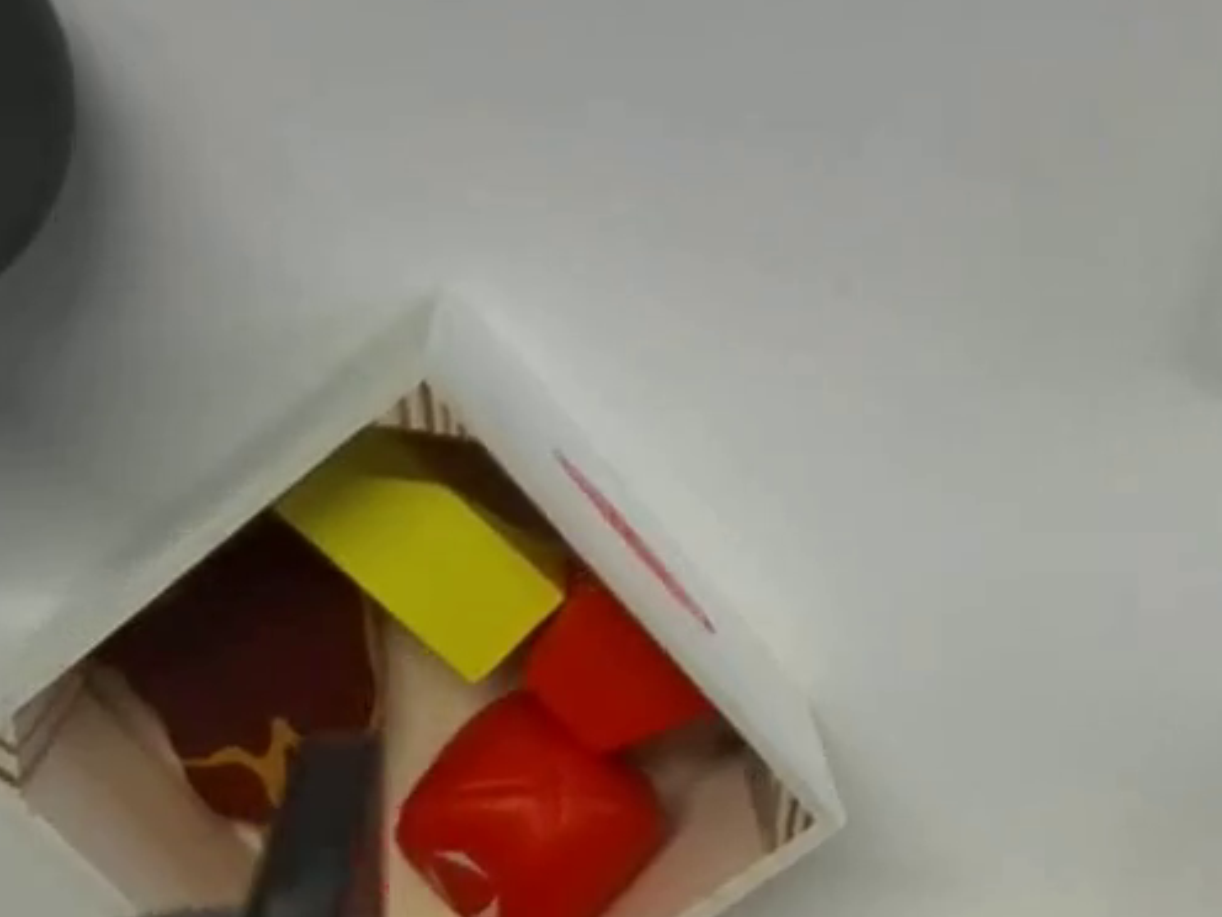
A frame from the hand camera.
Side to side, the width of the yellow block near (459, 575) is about 3.0cm.
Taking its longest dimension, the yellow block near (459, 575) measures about 5.6cm.
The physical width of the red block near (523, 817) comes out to 4.8cm.
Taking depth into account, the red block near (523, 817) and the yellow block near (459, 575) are 5.3cm apart.
